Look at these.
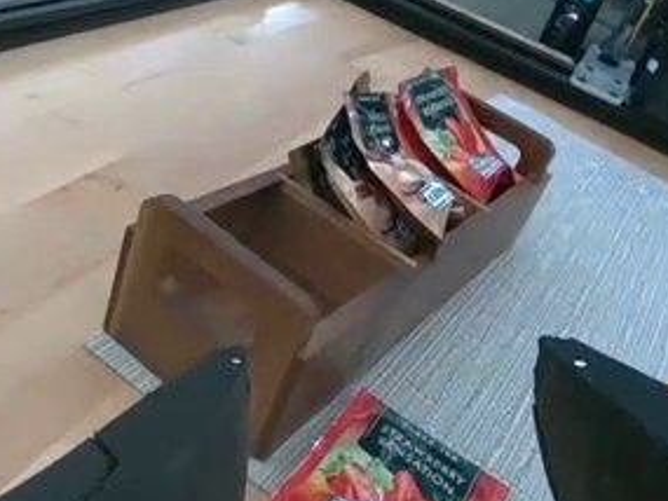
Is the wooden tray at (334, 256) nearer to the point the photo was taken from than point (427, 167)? Yes.
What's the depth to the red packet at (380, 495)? 10.2 inches.
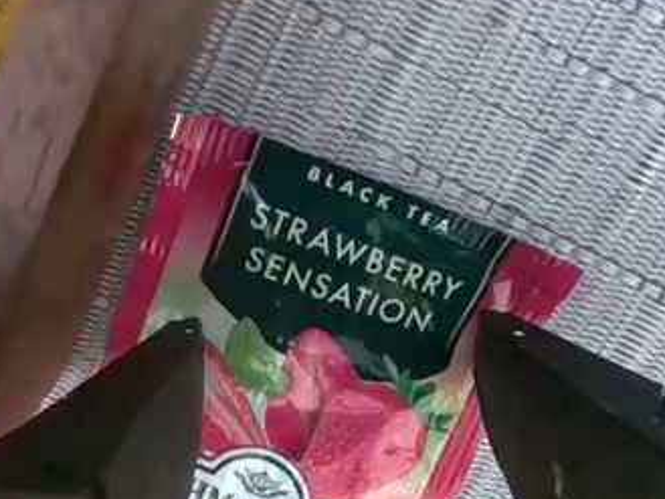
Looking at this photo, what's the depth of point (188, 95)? 3.8 inches.
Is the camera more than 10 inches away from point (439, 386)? No.
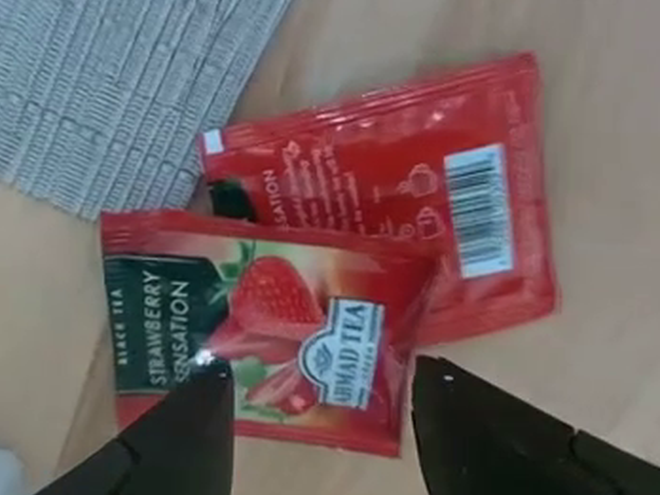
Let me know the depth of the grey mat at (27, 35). 4.9 inches.
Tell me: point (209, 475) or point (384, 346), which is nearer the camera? Point (209, 475).
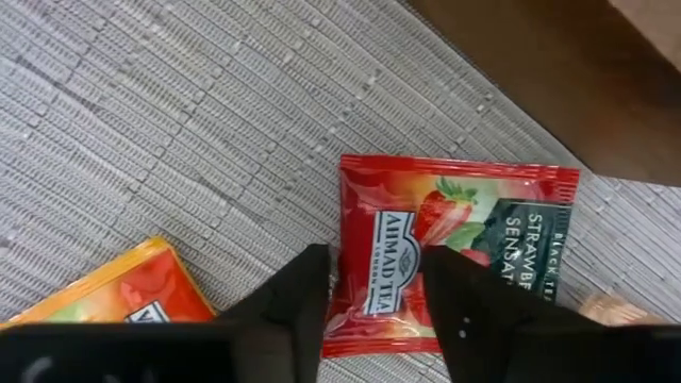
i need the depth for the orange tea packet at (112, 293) 3.9 inches.
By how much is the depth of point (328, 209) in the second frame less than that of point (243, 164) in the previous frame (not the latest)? 1.4 inches.
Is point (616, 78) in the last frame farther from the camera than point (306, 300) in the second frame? No.
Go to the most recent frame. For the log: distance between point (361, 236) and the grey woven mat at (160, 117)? 2.6 inches.
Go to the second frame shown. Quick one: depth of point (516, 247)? 4.1 inches.
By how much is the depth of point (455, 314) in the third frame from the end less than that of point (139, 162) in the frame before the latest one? 1.2 inches.
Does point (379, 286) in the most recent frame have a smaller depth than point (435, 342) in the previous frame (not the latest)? Yes.
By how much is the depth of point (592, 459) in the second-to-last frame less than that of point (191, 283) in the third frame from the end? 1.3 inches.
